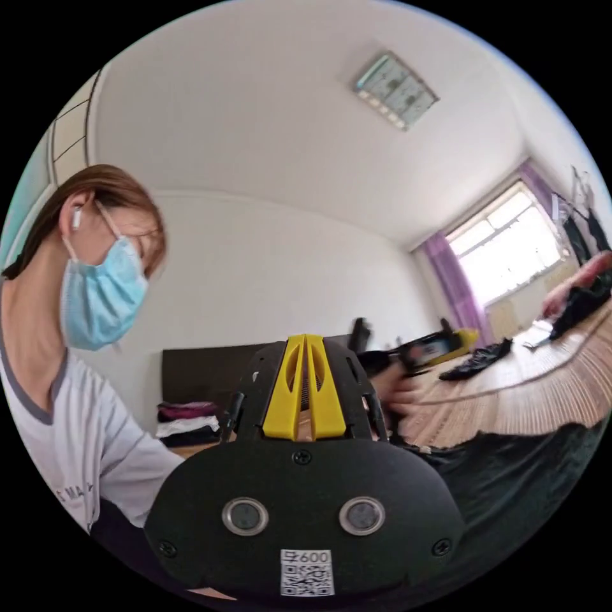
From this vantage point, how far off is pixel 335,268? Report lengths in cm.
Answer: 270.4 centimetres
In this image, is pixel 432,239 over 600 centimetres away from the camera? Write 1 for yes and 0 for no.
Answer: 0
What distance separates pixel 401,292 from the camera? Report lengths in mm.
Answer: 3361 millimetres
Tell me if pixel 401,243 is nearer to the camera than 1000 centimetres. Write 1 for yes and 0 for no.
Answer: 1
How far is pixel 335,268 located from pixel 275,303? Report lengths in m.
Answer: 1.186 metres
